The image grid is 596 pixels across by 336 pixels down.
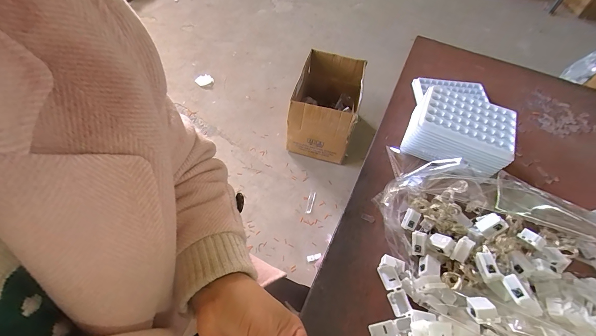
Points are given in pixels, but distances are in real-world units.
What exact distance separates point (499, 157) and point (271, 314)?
0.35m

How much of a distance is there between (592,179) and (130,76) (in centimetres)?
63.9

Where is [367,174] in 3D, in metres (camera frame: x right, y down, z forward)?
(0.106, 0.010, 0.418)

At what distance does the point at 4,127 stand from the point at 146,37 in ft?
0.40

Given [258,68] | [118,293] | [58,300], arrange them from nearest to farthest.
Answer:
[58,300] < [118,293] < [258,68]

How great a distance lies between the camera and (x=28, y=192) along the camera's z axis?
0.479ft

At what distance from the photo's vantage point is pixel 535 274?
0.30 meters

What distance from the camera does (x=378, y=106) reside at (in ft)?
4.94

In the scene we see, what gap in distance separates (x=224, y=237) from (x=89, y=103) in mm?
166

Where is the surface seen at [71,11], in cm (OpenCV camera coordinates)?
(-14.7, -10.2, 17.9)

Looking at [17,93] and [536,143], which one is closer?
[17,93]

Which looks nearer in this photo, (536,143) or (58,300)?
(58,300)

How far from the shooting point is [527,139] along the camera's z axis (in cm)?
47.8

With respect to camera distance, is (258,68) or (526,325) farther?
(258,68)

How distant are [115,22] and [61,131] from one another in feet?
0.28

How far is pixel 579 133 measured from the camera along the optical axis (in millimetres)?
485

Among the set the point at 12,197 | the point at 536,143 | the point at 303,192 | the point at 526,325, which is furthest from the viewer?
the point at 303,192

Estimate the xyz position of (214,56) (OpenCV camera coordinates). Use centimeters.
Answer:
(-52.4, -69.4, 172.4)

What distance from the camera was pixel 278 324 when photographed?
0.23 meters

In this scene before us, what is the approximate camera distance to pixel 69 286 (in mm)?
173

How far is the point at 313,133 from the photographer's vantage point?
1.16m

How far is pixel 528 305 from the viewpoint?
0.904ft

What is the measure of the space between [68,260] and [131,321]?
0.273 ft
